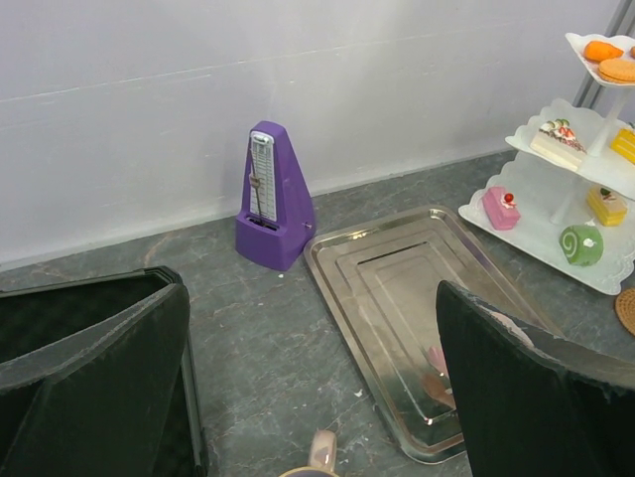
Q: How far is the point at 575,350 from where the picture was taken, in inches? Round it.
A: Estimated at 3 inches.
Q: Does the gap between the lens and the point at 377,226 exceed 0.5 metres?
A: yes
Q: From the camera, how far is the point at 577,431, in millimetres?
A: 69 millimetres, roughly.
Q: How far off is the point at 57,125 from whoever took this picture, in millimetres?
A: It's roughly 551 millimetres from the lens.
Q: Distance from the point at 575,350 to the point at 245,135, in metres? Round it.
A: Roughly 0.61 metres.
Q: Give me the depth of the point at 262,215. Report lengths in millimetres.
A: 596 millimetres.
